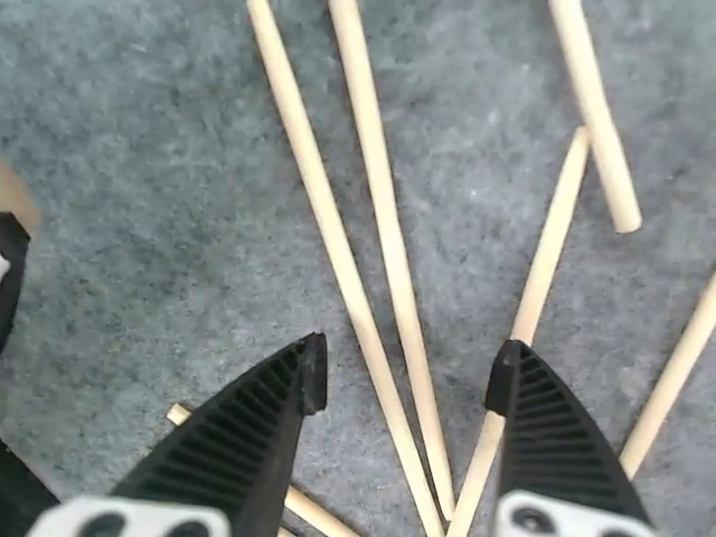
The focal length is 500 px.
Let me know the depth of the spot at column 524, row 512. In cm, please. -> It's roughly 7.4 cm from the lens.
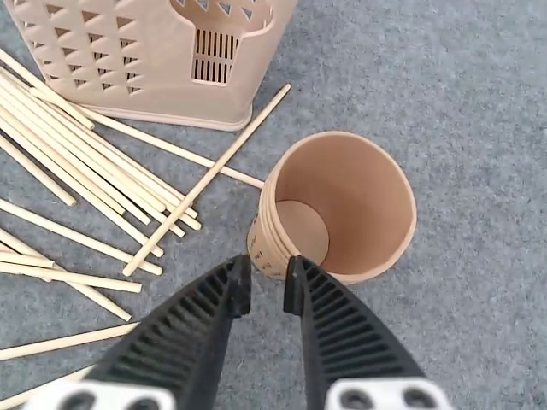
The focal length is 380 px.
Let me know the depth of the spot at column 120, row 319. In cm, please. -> It's roughly 23.9 cm from the lens.
